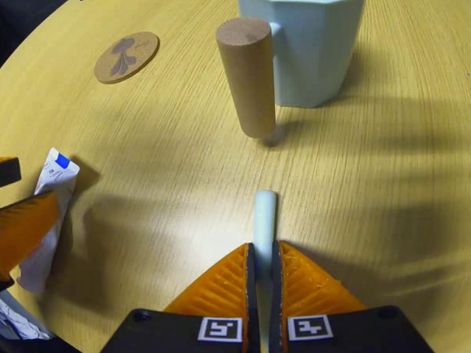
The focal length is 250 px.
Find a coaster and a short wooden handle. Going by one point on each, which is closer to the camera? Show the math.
Coaster: at (129, 53), depth ≈ 23.0 cm
Short wooden handle: at (244, 32), depth ≈ 8.7 cm
Compare the depths: 8.7 < 23.0
Answer: short wooden handle
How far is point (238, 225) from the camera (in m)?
0.155
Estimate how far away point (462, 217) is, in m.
0.138
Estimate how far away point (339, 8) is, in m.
0.097
